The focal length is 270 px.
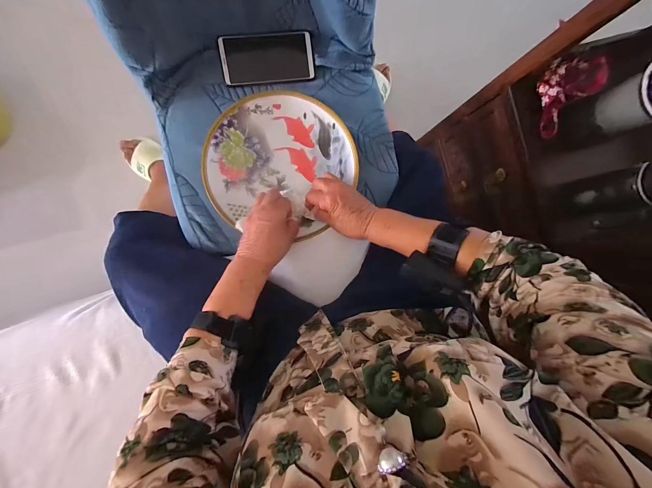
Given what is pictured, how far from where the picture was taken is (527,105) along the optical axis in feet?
1.823

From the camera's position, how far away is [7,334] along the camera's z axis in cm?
49.0

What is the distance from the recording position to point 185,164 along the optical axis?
463 millimetres

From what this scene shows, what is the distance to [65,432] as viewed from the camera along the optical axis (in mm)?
488

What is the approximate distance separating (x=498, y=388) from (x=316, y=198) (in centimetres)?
31.6

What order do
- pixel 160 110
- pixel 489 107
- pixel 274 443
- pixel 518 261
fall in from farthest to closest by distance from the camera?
pixel 489 107 → pixel 160 110 → pixel 518 261 → pixel 274 443

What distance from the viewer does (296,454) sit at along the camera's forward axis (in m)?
0.183

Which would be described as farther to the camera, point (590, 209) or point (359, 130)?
point (590, 209)

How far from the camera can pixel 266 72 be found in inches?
18.80

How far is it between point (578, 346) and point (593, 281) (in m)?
0.086

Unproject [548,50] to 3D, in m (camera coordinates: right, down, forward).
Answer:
(0.384, -0.334, 0.473)

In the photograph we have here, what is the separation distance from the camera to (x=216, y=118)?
1.526 ft

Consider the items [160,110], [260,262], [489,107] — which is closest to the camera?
[260,262]

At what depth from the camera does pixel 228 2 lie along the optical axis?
1.307 feet

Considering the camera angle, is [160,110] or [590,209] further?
[590,209]

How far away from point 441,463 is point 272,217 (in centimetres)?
31.8

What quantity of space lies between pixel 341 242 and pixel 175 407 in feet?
0.979

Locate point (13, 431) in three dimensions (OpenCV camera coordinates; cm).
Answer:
(-54.9, 33.0, 48.1)

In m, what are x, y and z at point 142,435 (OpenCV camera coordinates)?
(-0.169, 0.176, 0.251)

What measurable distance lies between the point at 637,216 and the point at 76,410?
3.495 feet

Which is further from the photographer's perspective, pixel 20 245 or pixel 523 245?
pixel 20 245

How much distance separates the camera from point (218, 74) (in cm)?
46.6

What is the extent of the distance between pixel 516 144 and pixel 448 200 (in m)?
0.280
